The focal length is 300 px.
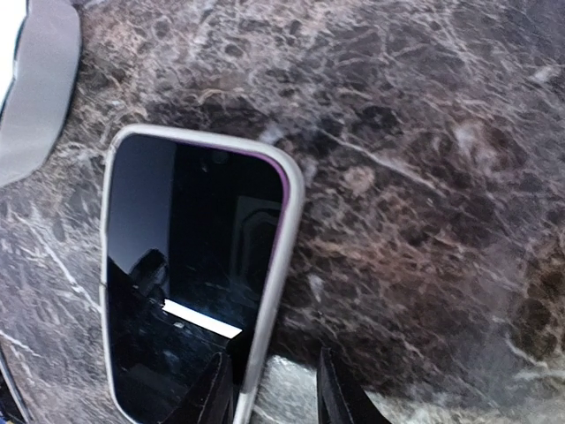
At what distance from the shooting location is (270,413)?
0.107m

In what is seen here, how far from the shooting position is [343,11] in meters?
0.081

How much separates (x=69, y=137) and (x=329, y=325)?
153 millimetres

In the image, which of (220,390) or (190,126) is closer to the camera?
(220,390)

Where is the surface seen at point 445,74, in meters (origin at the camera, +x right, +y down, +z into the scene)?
(0.051, -0.041, 0.074)

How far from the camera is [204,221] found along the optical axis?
0.093 m

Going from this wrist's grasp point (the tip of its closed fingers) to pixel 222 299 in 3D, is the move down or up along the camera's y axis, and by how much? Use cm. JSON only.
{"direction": "up", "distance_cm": 2.4}

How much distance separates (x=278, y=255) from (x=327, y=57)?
63 mm

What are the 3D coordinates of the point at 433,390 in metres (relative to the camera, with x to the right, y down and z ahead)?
(0.056, 0.062, 0.084)

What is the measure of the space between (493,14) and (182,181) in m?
0.116

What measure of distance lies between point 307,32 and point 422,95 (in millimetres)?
42

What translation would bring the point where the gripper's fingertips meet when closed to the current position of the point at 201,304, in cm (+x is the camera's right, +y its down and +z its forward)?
(-2.5, -2.1, 0.5)

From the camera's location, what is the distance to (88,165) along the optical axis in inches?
5.00

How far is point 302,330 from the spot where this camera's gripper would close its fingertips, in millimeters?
16

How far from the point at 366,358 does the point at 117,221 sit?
104mm

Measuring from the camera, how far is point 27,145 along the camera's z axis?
0.372 feet

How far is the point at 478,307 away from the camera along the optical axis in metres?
0.077

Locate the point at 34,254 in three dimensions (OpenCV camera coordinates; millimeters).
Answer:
(-161, 28, 159)

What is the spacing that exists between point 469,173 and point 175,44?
4.51 inches

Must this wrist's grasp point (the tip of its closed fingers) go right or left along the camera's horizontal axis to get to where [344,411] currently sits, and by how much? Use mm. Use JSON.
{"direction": "right", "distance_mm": 17}

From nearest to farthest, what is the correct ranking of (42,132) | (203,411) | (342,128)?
(203,411)
(342,128)
(42,132)

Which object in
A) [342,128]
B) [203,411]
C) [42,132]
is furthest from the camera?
[42,132]

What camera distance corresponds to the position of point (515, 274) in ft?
0.236

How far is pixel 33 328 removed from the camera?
178 mm

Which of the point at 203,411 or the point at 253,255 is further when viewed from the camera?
the point at 253,255

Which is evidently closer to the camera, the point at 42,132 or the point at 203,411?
the point at 203,411

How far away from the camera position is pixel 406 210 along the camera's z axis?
0.272 ft
